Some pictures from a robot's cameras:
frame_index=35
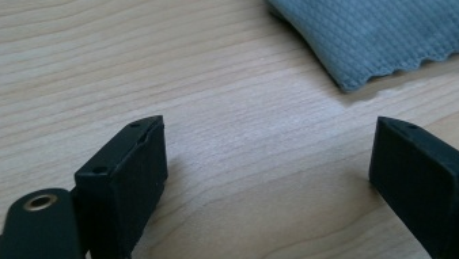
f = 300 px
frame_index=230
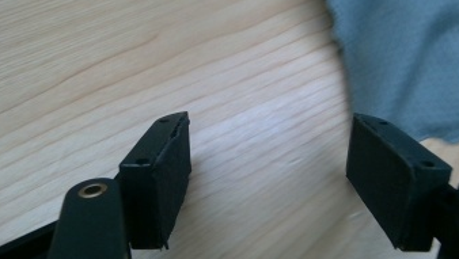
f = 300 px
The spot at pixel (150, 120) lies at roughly 12.0 cm from the camera.
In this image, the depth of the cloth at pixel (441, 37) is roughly 11.5 cm.
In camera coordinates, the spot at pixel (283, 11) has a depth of 15.0 cm.
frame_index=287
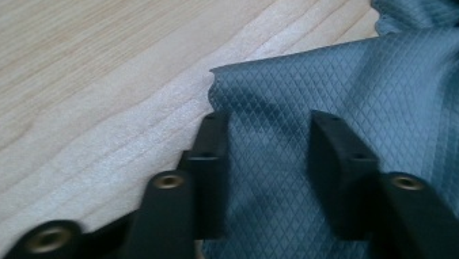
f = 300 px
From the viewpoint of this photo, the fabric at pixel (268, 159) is 9.4 cm away.
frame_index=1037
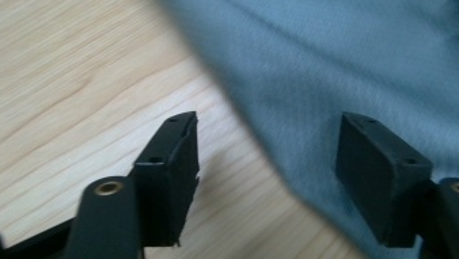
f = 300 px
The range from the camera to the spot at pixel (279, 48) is 10.4 cm.
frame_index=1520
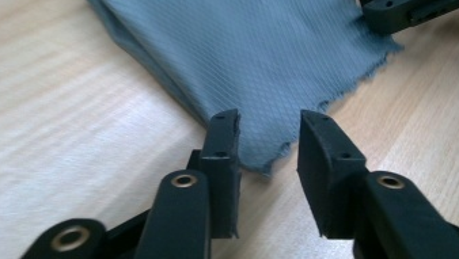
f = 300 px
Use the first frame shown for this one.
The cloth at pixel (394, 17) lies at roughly 11.7 cm from the camera.
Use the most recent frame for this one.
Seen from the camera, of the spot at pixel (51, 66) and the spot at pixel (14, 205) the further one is the spot at pixel (51, 66).
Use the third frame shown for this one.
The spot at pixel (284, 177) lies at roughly 9.2 cm from the camera.
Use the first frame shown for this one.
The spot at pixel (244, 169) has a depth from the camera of 10.7 cm.
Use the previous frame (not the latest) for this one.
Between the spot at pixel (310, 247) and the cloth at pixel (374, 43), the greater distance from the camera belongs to the cloth at pixel (374, 43).
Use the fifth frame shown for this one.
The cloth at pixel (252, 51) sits 13.7 cm from the camera.
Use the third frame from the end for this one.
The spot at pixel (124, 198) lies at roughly 10.9 cm from the camera.
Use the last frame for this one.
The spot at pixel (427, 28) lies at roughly 17.8 cm from the camera.
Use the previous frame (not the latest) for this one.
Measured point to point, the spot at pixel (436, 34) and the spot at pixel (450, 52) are 1.5 cm apart.
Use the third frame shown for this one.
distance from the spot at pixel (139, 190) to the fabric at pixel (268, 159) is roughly 4.9 cm
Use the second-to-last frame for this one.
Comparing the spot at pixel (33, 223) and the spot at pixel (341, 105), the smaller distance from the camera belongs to the spot at pixel (341, 105).
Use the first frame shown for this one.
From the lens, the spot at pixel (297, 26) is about 12.5 cm away.
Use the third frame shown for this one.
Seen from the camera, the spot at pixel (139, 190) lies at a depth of 11.0 cm.
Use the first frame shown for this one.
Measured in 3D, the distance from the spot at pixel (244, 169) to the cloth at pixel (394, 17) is 8.8 cm.
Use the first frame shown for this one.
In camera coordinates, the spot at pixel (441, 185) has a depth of 6.3 cm.
